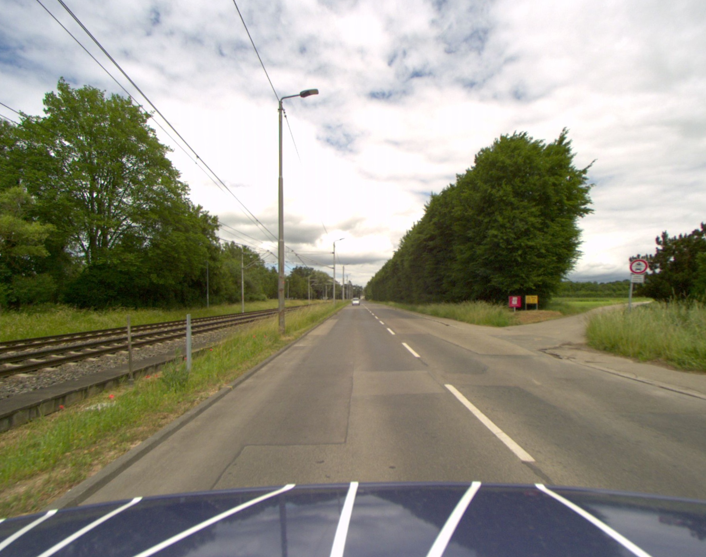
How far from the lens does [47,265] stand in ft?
89.7

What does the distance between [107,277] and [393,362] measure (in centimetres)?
2936

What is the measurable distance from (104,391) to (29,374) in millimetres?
1923

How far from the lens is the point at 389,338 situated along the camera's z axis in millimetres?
13888

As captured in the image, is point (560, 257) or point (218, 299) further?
point (218, 299)

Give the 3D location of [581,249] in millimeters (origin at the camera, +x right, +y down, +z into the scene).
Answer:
(14748, -1780, 23312)

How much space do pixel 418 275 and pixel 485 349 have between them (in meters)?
38.4

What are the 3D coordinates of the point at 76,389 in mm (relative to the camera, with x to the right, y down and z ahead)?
(-5652, 2275, 7313)

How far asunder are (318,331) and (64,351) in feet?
32.8

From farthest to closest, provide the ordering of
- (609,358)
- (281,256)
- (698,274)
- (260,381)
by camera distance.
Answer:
(698,274)
(281,256)
(609,358)
(260,381)

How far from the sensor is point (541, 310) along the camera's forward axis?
22.3 m

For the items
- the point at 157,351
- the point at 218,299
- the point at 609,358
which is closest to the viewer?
the point at 609,358

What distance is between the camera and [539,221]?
21.7m

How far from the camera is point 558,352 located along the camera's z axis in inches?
422

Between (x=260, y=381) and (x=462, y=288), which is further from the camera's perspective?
(x=462, y=288)

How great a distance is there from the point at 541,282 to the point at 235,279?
5050 centimetres

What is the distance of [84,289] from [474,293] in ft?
101

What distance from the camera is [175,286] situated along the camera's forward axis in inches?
1564

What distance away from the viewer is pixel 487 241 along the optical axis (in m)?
23.8

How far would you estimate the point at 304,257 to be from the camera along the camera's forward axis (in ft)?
153

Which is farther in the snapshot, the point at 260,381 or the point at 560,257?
the point at 560,257

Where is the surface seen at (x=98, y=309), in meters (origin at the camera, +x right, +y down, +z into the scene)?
(-20.61, 2.53, 29.40)

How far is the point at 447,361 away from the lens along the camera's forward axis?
9040 millimetres
